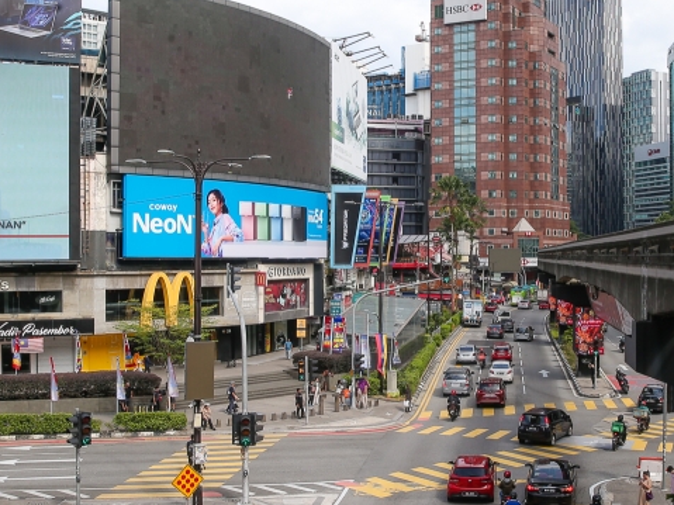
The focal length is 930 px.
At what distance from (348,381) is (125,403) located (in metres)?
12.4

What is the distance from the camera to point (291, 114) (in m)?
77.1

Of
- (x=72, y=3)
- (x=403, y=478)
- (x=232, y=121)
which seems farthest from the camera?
(x=232, y=121)

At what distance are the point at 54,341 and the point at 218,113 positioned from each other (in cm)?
2009

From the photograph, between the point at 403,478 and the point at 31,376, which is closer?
the point at 403,478

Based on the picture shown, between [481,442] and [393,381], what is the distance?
14.6 m

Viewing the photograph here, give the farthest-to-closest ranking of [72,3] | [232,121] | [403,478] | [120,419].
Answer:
[232,121] → [72,3] → [120,419] → [403,478]

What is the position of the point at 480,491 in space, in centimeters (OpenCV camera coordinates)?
(462, 770, 2964)

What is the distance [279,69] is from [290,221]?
12.2 m

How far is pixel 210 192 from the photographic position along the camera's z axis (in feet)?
221

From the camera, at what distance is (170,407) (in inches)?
1947

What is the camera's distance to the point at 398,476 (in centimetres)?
3428

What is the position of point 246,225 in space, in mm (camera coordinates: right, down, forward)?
(-6664, -1996, 70743)

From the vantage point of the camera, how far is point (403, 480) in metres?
33.5

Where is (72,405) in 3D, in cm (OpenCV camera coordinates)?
(-1314, 768, 4790)

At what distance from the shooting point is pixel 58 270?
2355 inches

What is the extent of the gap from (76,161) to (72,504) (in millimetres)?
32241

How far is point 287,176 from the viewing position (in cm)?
7630

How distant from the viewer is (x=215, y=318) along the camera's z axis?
65.3 meters

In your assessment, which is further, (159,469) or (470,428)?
(470,428)

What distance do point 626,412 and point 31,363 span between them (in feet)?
119

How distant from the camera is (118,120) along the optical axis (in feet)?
208

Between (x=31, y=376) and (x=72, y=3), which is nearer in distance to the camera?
(x=31, y=376)
